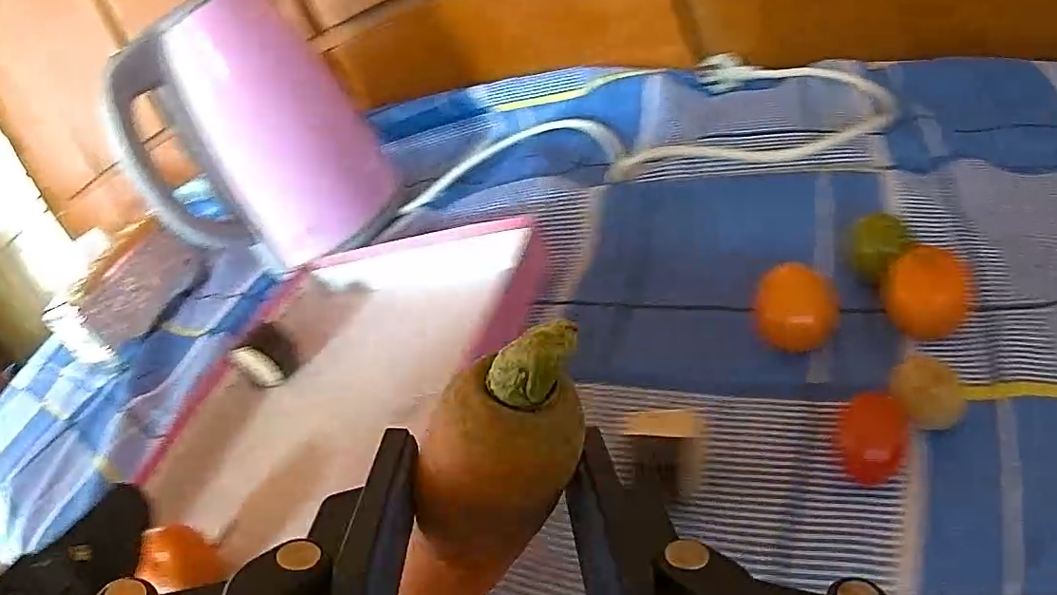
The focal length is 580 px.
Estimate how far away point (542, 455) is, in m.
0.102
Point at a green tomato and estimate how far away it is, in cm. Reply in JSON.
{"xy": [879, 235], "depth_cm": 21.1}
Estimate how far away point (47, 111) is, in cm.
96.2
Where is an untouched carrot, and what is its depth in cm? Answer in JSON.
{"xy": [500, 453], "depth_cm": 10.2}
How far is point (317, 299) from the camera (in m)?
0.407
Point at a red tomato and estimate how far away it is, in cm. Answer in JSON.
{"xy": [874, 423], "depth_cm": 15.2}
